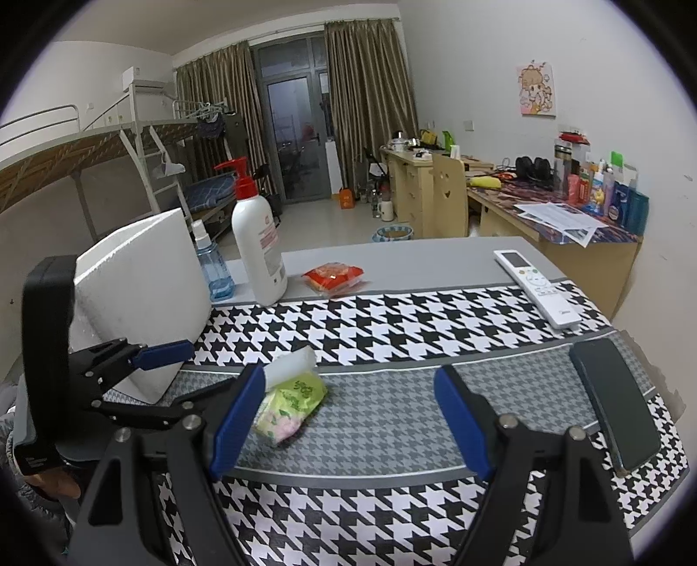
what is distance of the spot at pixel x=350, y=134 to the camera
308.3cm from the camera.
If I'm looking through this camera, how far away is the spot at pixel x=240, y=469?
About 16.8cm from the camera.
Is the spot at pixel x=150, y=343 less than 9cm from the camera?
no
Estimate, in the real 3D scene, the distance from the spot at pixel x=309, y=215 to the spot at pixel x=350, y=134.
Around 126.6cm, point to point.
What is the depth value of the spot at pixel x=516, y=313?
That's 28.2cm.
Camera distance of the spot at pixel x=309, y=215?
Depth: 314.3cm.
